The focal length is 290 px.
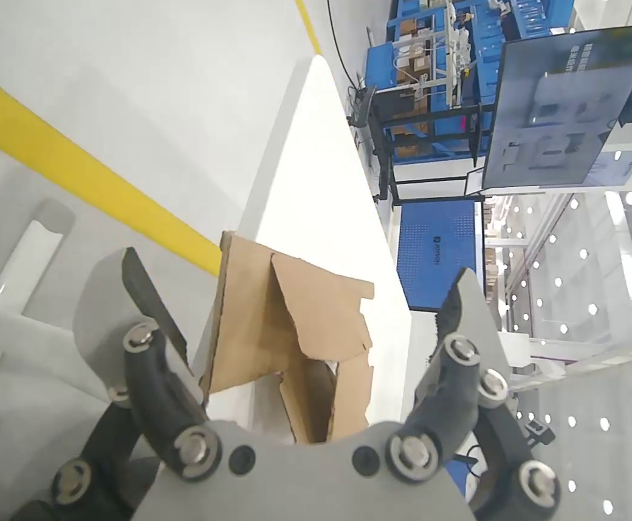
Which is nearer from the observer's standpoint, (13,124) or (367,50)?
(13,124)

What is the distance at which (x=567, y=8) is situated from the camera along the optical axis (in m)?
3.005

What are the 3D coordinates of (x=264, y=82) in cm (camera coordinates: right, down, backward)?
(-21.8, -75.4, -119.9)

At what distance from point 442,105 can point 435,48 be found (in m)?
0.632

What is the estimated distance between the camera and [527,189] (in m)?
2.993

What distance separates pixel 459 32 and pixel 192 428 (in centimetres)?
325.2

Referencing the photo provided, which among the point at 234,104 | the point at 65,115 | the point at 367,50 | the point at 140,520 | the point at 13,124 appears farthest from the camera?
the point at 367,50

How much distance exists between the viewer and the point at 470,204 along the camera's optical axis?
3.793 m

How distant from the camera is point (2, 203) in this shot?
18.25 inches

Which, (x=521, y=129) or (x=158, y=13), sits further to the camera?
(x=521, y=129)

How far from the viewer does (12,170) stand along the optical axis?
0.475m

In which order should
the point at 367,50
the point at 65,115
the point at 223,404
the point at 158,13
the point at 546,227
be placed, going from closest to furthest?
1. the point at 223,404
2. the point at 65,115
3. the point at 158,13
4. the point at 367,50
5. the point at 546,227

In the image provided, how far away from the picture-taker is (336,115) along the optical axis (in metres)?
0.271

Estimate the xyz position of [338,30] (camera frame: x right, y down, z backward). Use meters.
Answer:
(0.164, -1.643, -1.994)

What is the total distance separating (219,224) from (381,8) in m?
3.777

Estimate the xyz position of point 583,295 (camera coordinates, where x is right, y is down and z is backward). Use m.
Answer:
(4.442, 0.580, -4.712)

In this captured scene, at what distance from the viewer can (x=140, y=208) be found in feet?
2.354

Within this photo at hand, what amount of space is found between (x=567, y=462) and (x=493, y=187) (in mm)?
5681

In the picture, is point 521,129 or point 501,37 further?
point 501,37

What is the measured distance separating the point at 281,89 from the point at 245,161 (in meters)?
0.481

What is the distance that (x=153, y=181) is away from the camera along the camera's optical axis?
0.751 m

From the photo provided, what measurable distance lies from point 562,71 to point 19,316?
263.7cm

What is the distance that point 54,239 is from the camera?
1.755ft
